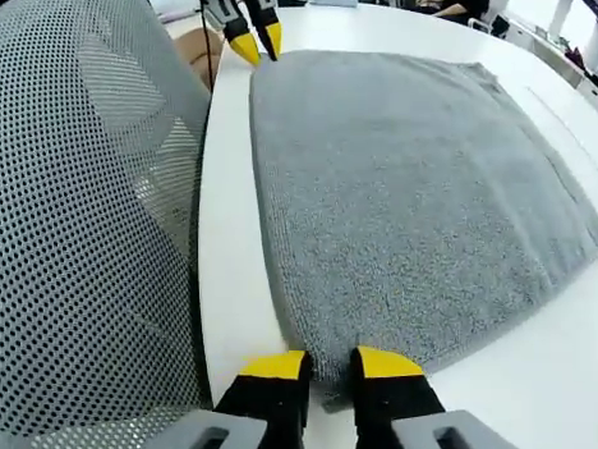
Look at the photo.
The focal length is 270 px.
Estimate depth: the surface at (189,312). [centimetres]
14.5 cm
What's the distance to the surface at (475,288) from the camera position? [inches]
5.4 in
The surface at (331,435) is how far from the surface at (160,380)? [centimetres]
8.8 cm
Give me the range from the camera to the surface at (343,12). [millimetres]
470 mm
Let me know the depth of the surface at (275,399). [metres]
0.070 m
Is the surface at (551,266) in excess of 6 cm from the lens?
yes
